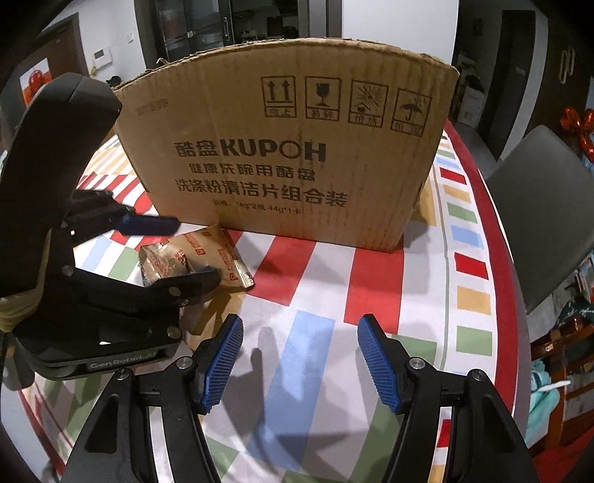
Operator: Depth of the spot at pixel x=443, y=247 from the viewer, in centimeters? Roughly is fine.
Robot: Maybe 19 centimeters.
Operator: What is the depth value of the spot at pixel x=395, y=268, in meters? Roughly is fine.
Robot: 0.18 meters, roughly.
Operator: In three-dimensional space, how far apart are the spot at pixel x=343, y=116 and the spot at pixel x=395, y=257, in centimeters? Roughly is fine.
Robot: They're about 13 centimeters apart.
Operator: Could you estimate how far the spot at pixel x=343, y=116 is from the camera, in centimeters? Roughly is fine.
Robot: I'd say 10 centimeters.
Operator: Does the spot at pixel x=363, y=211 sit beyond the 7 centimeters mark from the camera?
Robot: Yes
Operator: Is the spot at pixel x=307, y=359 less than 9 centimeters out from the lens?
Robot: No
